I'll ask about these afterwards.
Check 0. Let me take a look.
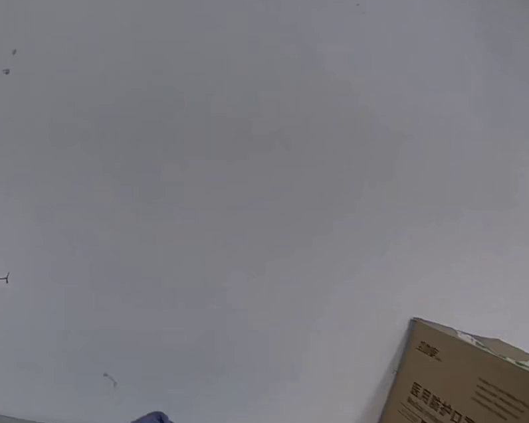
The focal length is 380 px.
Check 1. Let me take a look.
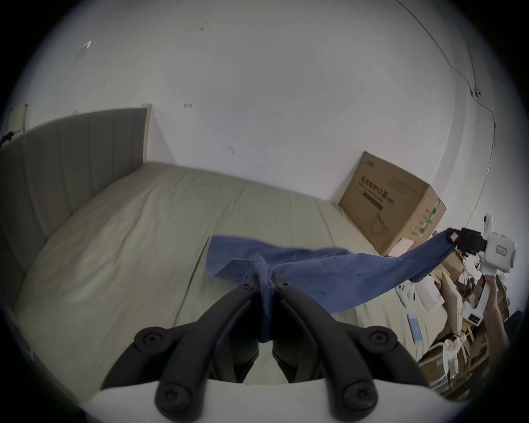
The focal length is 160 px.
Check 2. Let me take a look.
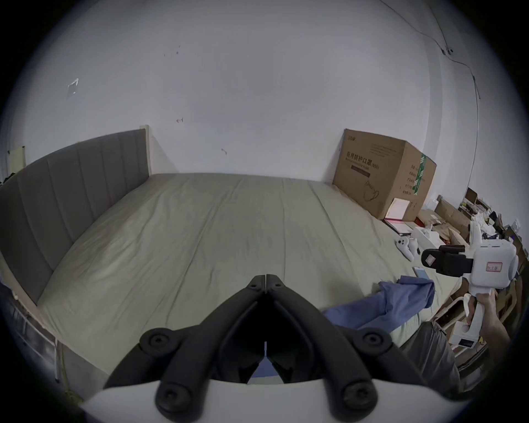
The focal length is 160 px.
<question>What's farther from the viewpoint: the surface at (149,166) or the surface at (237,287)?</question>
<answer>The surface at (149,166)</answer>
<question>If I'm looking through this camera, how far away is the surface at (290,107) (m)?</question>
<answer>0.941 m</answer>
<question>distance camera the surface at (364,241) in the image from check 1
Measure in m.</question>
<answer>0.794 m</answer>
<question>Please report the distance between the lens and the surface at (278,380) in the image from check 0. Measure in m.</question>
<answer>1.038 m</answer>
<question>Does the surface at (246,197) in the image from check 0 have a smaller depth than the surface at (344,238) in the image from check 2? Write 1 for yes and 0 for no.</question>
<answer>0</answer>
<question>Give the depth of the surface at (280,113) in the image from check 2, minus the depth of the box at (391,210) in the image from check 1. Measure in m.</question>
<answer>0.237 m</answer>
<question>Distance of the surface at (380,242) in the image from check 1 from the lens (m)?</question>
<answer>0.762 m</answer>
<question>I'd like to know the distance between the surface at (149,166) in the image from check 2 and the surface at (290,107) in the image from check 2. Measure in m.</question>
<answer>1.126 m</answer>
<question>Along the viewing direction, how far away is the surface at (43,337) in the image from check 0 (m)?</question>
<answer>0.810 m</answer>
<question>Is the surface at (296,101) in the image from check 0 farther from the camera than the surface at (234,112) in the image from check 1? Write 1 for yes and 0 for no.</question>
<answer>1</answer>
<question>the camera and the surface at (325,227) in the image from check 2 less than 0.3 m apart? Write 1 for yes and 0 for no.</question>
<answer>0</answer>
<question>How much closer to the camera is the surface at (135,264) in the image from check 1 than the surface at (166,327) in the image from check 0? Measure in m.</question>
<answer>0.636 m</answer>
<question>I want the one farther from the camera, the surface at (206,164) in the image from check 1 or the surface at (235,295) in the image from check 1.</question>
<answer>The surface at (206,164) in the image from check 1</answer>
